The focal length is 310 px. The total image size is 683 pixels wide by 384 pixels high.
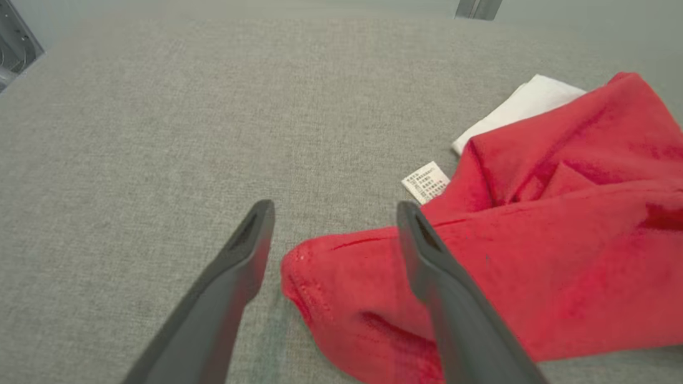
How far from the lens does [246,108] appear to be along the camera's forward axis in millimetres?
209

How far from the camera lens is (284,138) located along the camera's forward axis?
19.5 cm

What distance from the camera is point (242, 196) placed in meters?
0.17

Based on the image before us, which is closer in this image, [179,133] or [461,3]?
[179,133]

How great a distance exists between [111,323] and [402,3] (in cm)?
68.0

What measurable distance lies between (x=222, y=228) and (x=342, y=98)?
12.5cm

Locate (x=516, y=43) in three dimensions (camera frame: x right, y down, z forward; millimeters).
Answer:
(168, -143, 295)

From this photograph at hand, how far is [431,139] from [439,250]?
133 millimetres

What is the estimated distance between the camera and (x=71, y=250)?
0.474 feet

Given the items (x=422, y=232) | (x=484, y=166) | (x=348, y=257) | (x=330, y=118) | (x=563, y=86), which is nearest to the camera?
(x=422, y=232)

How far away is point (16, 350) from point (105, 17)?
0.32m

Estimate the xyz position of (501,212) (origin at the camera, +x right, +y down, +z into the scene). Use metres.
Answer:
(0.064, 0.008, 0.123)

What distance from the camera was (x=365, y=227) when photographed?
16.5 centimetres

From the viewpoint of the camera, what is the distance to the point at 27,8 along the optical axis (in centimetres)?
60.4

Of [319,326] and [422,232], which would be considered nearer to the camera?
[422,232]

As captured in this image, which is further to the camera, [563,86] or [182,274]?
[563,86]

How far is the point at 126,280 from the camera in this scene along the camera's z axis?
0.14 m

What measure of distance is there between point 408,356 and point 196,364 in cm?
9.2

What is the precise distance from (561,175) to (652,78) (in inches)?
9.67

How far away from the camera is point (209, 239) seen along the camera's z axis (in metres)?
0.15

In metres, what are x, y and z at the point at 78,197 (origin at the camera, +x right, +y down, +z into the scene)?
(-0.150, 0.003, 0.162)

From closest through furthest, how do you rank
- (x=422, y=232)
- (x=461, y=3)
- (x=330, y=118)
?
(x=422, y=232) < (x=330, y=118) < (x=461, y=3)

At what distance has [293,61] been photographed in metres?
0.24
